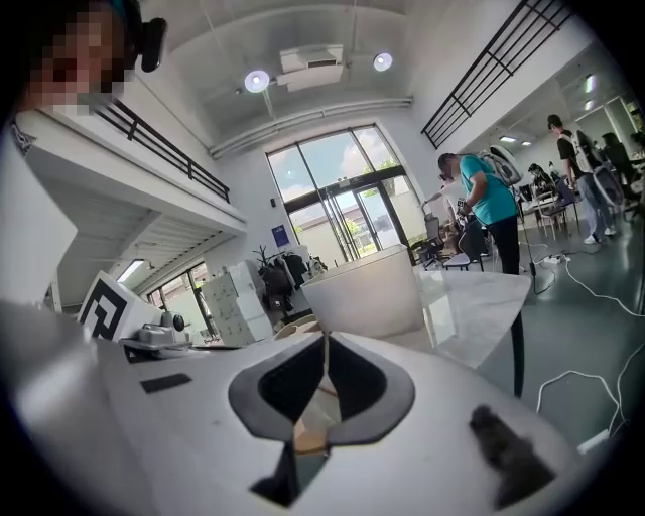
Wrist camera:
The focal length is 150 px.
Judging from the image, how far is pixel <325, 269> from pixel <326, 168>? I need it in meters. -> I get 2.730 meters.
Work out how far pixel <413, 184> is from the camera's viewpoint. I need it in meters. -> I'd say 3.659 meters.
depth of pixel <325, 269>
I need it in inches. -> 123.5 inches.
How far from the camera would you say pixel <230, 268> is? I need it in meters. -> Somewhere near 2.883 meters.
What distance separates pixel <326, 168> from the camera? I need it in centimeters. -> The depth is 377.6 centimeters.
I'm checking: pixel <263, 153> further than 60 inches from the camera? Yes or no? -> yes
